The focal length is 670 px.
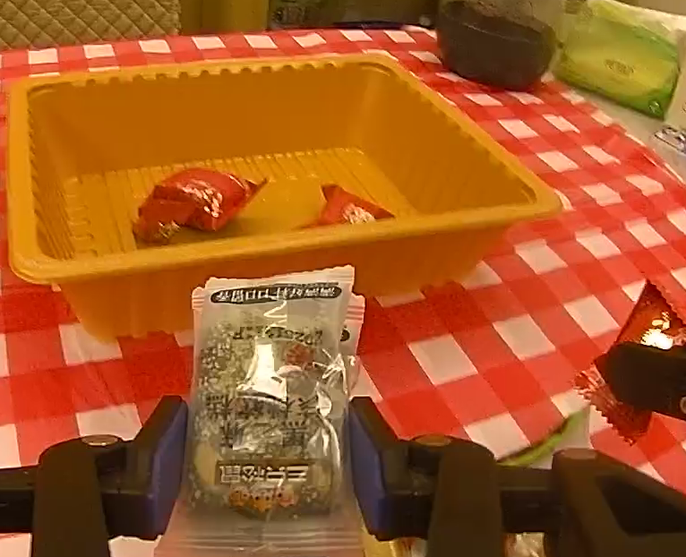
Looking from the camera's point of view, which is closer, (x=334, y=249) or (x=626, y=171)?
(x=334, y=249)

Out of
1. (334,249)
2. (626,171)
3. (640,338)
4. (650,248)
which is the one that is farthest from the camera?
(626,171)

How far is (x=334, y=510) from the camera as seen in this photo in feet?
0.444

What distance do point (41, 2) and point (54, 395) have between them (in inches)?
39.74

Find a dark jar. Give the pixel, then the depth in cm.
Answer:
[501,15], 60.1 cm

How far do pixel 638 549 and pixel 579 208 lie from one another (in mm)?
444

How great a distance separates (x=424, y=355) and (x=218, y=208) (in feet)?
0.457

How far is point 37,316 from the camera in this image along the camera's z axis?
31.3 cm

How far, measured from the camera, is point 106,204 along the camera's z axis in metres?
0.399

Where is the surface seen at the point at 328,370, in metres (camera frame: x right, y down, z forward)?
(-0.003, 0.021, 0.152)

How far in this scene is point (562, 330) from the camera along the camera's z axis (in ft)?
1.226

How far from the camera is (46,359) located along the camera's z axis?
0.965ft

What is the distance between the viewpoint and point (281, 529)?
13.4cm

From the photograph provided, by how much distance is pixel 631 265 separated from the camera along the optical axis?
1.426ft

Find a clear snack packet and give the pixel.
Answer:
(268, 398)

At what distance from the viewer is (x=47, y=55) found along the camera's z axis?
571mm

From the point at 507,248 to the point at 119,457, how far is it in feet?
1.173

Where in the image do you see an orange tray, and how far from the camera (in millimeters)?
[467, 185], 403 millimeters

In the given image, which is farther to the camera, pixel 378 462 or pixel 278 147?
pixel 278 147

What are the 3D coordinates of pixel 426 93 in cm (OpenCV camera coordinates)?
(5.9, -12.6, 44.4)
